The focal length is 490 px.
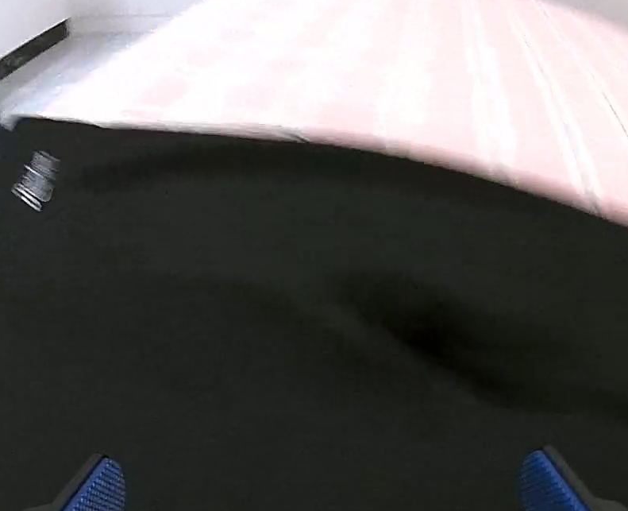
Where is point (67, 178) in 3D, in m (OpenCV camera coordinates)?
(-0.176, -0.058, 0.314)

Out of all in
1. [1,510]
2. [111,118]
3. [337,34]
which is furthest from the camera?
[337,34]

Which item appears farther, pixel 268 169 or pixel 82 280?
pixel 268 169

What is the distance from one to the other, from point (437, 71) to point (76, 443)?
19.30 inches

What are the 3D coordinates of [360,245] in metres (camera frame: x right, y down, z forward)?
(0.026, -0.006, 0.274)

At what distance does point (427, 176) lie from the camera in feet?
1.094

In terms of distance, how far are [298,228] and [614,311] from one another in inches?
7.86

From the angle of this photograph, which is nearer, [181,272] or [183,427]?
[183,427]

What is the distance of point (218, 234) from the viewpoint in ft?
0.907

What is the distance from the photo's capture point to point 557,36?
73.7cm

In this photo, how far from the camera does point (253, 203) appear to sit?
0.985ft

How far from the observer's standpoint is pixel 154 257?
0.261 m

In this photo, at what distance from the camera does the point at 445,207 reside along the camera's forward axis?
314 mm

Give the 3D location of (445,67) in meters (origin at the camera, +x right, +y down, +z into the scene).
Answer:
(0.150, -0.220, 0.519)

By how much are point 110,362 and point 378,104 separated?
321 mm

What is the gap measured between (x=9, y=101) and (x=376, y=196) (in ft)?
6.519

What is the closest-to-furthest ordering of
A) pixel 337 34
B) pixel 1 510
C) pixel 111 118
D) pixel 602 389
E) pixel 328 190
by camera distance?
pixel 1 510
pixel 602 389
pixel 328 190
pixel 111 118
pixel 337 34

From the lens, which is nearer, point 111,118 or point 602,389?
point 602,389

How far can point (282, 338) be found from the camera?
0.721ft

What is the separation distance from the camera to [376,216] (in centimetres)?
29.9

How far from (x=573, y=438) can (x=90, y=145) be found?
1.211 ft

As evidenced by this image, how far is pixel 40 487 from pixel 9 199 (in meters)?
0.220

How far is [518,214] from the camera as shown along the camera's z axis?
316 millimetres
